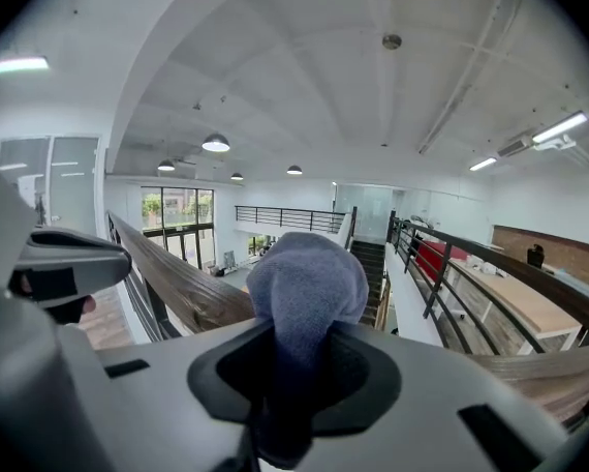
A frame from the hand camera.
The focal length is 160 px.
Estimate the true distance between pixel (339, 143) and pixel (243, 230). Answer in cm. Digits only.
641.0
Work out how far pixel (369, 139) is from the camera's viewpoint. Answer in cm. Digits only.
460.4
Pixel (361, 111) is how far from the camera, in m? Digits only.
3.208
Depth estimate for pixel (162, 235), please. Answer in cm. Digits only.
561.5
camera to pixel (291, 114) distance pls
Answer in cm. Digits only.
370.8
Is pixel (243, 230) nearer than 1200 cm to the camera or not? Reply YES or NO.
YES
